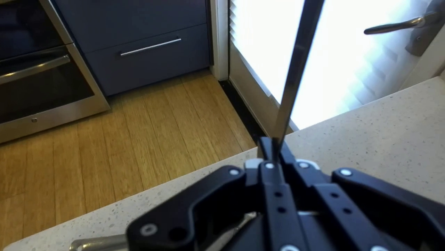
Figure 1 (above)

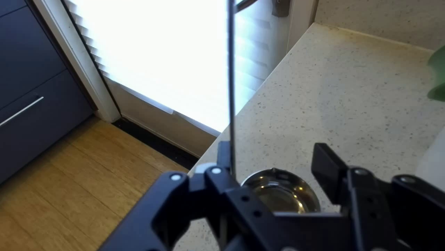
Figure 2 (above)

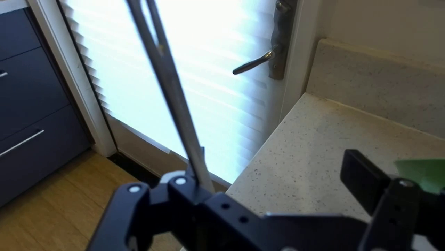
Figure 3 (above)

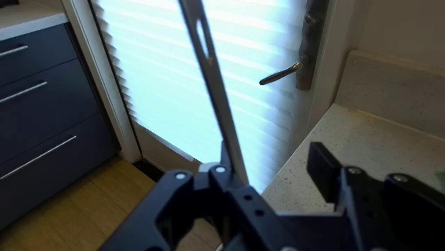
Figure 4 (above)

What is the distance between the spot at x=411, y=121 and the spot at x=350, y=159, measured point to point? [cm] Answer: approximately 14.0 centimeters
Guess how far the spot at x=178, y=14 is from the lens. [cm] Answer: approximately 73.7 centimeters
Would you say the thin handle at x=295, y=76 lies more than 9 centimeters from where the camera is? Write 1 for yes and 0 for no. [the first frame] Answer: 1
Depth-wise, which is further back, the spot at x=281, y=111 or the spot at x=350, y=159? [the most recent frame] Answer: the spot at x=281, y=111
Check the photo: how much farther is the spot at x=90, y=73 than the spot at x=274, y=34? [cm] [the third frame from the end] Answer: approximately 71.8 centimeters
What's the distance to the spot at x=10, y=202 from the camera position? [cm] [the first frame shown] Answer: approximately 122.8 centimeters
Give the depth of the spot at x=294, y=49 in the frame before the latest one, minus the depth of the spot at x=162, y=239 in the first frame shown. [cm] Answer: 37.9 centimeters
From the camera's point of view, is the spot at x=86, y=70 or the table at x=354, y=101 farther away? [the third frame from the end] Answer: the spot at x=86, y=70
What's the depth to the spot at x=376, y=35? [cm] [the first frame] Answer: approximately 56.8 centimeters
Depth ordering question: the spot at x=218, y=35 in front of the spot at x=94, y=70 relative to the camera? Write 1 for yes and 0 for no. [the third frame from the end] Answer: 1
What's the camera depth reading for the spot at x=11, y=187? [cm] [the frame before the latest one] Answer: approximately 121.3 centimeters
